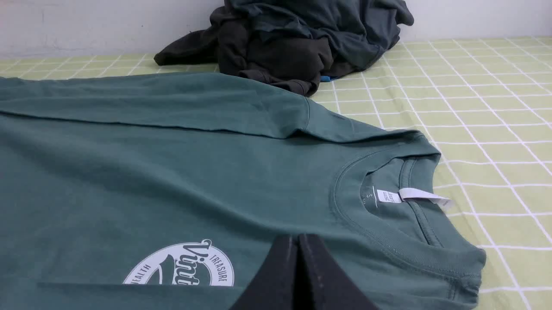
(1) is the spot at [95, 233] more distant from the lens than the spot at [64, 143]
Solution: nope
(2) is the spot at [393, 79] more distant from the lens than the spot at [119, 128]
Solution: yep
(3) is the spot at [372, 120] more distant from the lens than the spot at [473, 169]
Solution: yep
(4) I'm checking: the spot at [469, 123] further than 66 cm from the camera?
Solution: nope
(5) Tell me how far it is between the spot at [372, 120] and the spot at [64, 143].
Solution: ~34.8 cm
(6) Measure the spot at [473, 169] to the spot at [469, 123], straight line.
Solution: ~10.0 cm
